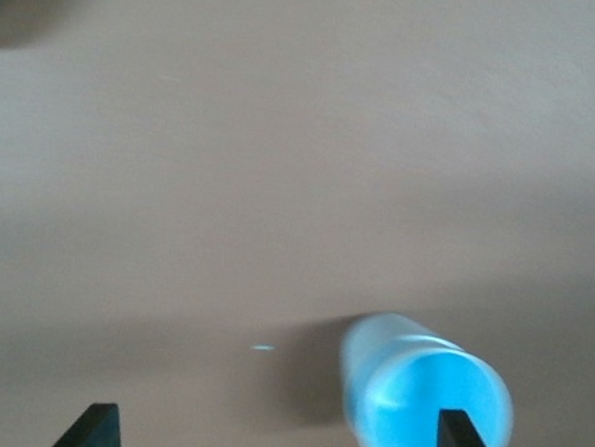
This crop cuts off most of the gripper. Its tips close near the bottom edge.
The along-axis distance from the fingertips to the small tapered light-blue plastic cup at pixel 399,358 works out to 12.7 cm.
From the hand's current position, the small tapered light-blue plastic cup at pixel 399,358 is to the right.
